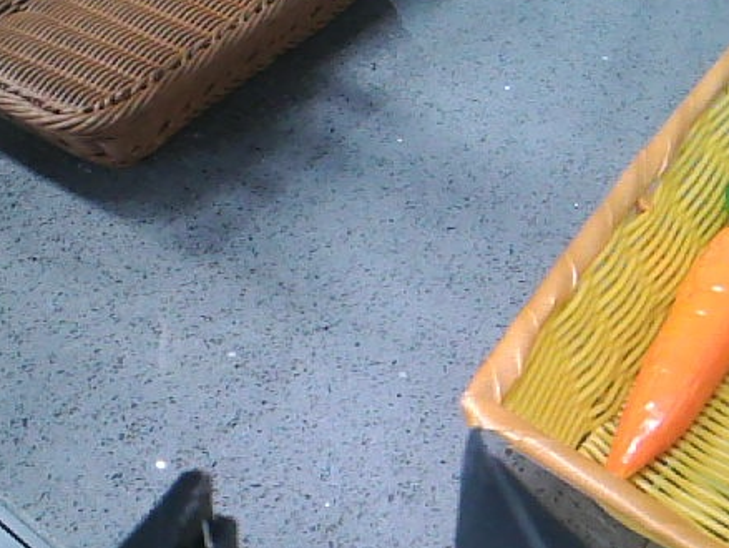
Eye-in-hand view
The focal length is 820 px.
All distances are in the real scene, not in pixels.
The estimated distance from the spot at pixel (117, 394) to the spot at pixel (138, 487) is 5.0 cm.
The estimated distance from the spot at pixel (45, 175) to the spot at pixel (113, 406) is 17.3 cm.
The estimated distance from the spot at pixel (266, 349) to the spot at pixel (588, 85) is 28.0 cm.
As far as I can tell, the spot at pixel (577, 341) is 32.6 cm from the camera.
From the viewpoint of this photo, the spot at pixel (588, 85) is 52.5 cm away.
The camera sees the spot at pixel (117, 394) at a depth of 36.5 cm.
